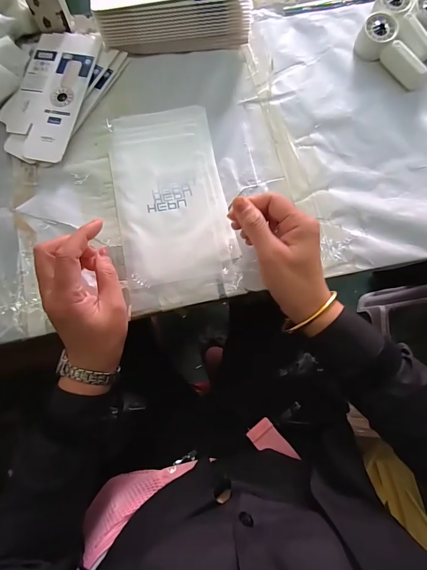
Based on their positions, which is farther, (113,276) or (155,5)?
(155,5)

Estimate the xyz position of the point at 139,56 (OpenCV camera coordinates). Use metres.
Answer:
(-0.103, -0.317, 0.447)

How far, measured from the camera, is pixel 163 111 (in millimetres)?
434

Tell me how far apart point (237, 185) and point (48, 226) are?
0.766ft

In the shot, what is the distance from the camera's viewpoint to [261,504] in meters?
0.269

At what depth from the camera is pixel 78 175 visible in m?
0.401

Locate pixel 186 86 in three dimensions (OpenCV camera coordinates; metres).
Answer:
(-0.037, -0.274, 0.445)

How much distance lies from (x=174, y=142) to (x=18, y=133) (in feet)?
0.641

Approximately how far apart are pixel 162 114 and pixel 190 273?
22.4 centimetres

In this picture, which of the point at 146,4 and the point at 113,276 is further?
the point at 146,4

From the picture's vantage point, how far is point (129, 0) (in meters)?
0.393

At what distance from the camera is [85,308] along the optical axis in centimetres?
30.5

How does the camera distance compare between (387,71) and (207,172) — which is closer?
(207,172)

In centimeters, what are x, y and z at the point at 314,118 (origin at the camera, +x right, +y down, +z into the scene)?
(13.4, -22.2, 43.3)

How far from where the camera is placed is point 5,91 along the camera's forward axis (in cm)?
42.1

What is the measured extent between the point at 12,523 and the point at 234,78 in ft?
1.843

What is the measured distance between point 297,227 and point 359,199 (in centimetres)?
15.8

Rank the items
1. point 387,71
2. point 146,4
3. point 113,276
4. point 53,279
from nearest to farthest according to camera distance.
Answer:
1. point 53,279
2. point 113,276
3. point 146,4
4. point 387,71

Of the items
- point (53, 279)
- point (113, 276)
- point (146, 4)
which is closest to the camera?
point (53, 279)

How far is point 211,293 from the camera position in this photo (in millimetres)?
383

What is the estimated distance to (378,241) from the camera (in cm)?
40.3

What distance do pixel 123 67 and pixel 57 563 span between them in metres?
0.559

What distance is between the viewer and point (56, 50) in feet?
1.416
